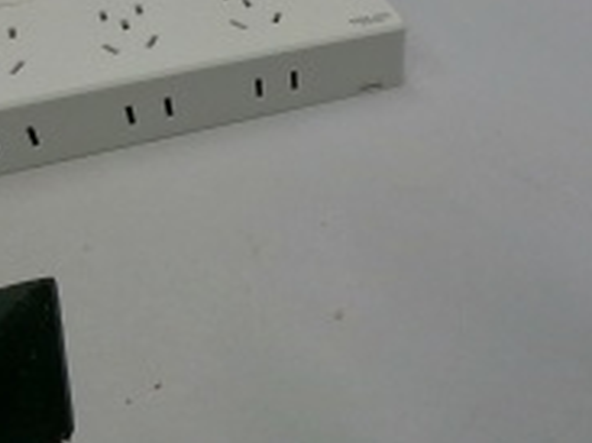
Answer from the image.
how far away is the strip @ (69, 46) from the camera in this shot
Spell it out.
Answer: twenty-four centimetres
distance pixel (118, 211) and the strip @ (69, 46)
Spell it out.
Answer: six centimetres
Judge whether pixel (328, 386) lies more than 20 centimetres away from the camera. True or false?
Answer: false
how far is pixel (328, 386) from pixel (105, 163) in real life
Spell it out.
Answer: eleven centimetres
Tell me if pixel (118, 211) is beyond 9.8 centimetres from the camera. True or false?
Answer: true
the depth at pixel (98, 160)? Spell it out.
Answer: twenty-four centimetres
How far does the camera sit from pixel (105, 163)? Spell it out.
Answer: twenty-three centimetres
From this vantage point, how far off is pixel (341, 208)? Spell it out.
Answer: twenty-one centimetres
